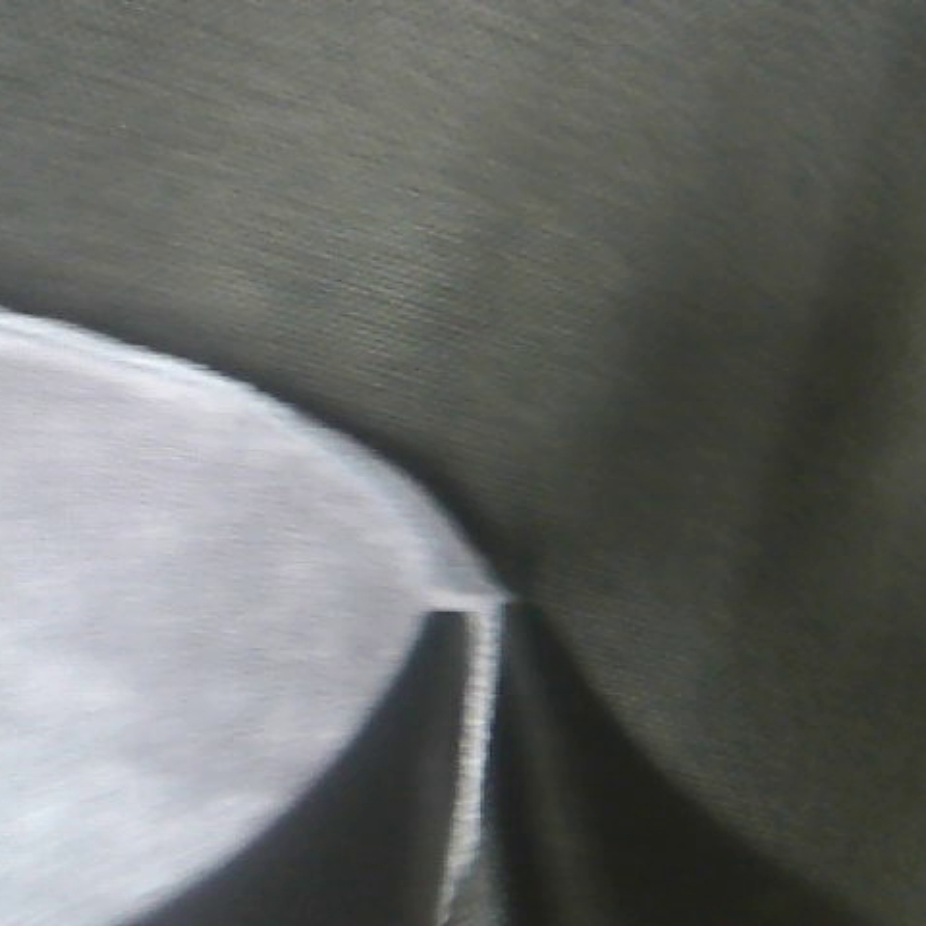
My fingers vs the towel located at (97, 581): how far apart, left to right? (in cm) 6.3 cm to the left
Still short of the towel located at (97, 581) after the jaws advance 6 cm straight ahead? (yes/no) no
